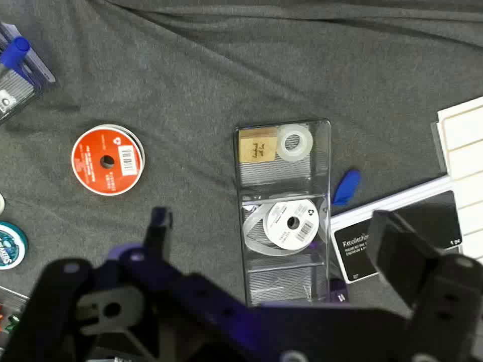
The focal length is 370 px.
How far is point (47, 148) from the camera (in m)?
0.533
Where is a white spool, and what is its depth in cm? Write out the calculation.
Location: (293, 155)
Endpoints: (295, 124), (295, 161)
Size in pixels = 161 − 124 = 37 px
Physical size ≈ 5.4 cm
Depth = focal length × physical size ÷ size in pixels = 370 × 5.4 ÷ 37 = 54.0 cm
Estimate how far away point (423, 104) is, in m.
0.527
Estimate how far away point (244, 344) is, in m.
0.073
